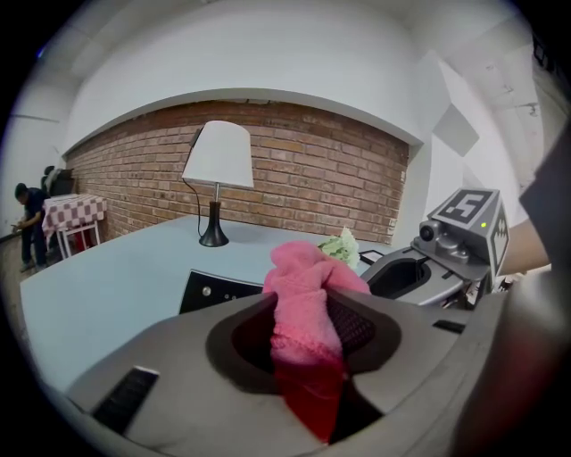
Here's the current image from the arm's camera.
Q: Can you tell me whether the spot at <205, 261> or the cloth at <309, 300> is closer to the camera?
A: the cloth at <309, 300>
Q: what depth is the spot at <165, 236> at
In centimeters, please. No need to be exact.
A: 36 centimeters
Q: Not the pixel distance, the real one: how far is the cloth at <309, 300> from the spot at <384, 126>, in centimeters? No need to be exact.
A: 87 centimeters
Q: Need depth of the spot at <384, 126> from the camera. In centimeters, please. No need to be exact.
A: 53 centimeters
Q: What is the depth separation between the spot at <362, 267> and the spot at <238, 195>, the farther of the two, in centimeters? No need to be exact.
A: 27 centimeters
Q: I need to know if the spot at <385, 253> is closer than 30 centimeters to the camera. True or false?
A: false
